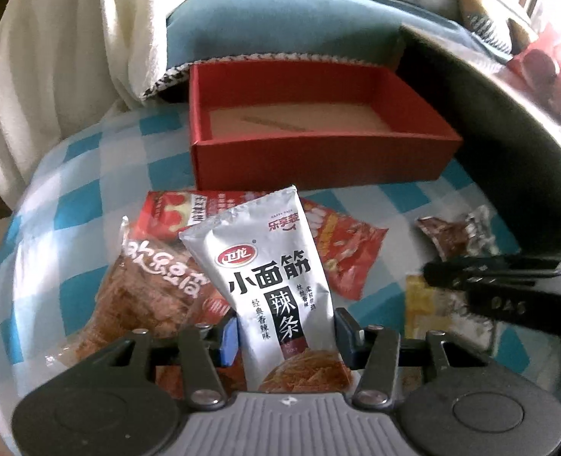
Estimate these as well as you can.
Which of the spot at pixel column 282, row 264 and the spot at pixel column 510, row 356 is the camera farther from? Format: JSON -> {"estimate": "spot at pixel column 510, row 356"}
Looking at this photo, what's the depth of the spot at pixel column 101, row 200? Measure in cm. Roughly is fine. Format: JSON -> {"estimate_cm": 24}
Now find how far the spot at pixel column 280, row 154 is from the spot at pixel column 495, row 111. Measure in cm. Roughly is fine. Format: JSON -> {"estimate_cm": 29}
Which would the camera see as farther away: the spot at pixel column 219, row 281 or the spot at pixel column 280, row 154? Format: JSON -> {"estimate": "spot at pixel column 280, row 154"}
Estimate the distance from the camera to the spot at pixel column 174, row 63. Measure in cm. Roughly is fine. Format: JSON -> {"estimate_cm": 29}
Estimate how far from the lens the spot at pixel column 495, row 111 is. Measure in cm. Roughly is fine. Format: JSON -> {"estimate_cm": 26}
